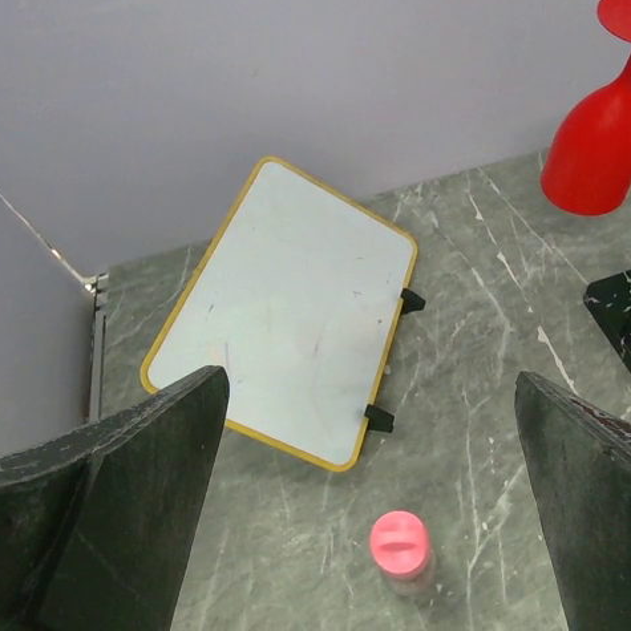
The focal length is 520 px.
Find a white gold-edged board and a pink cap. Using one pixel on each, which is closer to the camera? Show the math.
White gold-edged board: pixel (284, 314), depth ≈ 51.8 cm
Pink cap: pixel (401, 546), depth ≈ 35.4 cm
Comparison: 35.4 < 51.8
Answer: pink cap
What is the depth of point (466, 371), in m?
0.563
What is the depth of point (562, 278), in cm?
61.7
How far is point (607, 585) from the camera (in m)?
0.091
